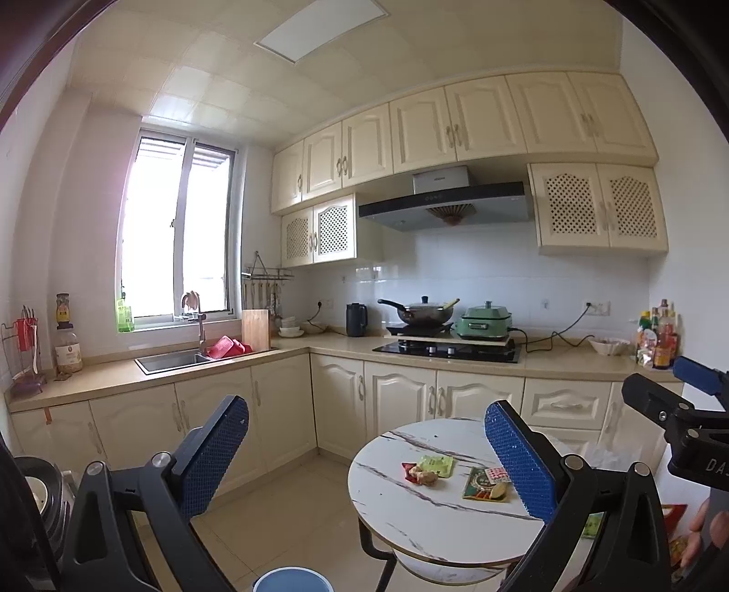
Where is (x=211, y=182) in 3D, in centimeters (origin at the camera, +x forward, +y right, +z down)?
(186.6, -121.6, -110.5)

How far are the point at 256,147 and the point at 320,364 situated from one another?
1882mm

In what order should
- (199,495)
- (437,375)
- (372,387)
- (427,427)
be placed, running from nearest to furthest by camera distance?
(199,495)
(427,427)
(437,375)
(372,387)

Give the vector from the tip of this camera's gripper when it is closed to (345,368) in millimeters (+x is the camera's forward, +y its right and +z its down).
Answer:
(1610, -118, 247)

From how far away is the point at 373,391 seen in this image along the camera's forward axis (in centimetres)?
164.0

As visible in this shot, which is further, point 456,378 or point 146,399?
point 456,378

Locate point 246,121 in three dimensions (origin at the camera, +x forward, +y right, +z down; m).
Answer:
(1.655, -0.885, -1.502)

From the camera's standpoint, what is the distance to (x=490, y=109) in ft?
3.895

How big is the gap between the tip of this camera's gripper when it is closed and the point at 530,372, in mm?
1249

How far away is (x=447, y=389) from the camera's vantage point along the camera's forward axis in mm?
1381

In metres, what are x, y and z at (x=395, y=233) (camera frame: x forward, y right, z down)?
(2.110, 0.231, -0.663)

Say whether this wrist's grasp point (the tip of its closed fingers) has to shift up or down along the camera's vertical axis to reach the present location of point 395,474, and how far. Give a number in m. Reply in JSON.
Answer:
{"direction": "down", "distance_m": 0.236}

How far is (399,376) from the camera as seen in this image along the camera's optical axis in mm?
1534

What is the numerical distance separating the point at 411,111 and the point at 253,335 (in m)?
1.821

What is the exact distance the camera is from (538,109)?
103.0cm

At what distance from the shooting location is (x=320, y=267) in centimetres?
253.5

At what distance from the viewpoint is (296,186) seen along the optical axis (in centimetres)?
209.6

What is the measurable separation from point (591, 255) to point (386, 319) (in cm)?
153.4

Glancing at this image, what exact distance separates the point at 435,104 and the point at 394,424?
1.949 m

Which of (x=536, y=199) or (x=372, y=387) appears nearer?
(x=536, y=199)

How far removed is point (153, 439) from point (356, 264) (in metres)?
1.887

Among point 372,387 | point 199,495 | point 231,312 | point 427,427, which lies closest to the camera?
point 199,495

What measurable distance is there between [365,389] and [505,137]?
5.394ft

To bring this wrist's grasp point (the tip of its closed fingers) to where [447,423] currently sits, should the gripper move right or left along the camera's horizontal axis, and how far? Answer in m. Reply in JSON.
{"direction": "right", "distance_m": 0.200}

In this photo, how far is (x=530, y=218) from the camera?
1551 millimetres

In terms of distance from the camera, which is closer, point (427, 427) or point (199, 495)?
point (199, 495)

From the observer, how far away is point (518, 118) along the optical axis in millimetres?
1110
